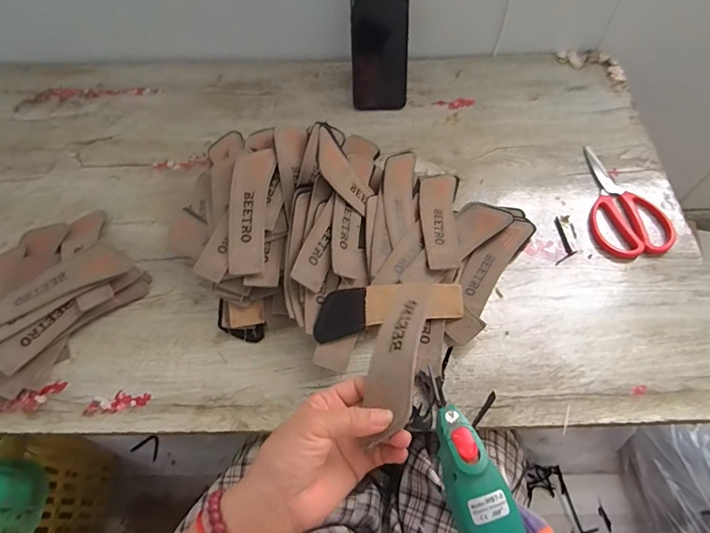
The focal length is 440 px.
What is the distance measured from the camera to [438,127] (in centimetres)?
67.7

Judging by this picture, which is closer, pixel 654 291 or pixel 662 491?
pixel 654 291

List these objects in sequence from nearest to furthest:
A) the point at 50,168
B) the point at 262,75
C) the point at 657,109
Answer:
the point at 50,168 < the point at 262,75 < the point at 657,109

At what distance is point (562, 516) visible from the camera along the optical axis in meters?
0.89

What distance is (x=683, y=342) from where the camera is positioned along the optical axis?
0.49m

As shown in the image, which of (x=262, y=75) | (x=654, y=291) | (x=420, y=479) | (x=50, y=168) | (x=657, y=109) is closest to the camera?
(x=420, y=479)

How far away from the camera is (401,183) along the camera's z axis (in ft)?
1.88

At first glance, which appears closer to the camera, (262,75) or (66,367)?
(66,367)

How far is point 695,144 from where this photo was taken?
1022 millimetres

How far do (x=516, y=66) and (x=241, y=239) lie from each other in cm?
56.7

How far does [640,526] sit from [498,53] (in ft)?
3.11

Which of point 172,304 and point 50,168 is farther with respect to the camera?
point 50,168

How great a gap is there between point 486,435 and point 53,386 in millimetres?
481

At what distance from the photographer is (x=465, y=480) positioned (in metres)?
0.30

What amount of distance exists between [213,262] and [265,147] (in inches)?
6.39

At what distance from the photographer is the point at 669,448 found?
79.2 centimetres

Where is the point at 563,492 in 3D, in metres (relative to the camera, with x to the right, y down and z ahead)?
(0.433, 0.469, 0.907)

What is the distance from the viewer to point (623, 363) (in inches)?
19.07

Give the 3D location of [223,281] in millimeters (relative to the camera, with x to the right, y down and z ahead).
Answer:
(-146, 17, 492)

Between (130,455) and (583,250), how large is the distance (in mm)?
976

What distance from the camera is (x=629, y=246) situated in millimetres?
556

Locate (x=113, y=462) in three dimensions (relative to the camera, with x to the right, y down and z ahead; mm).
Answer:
(-520, 422, 958)

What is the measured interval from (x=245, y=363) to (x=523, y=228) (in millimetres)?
379
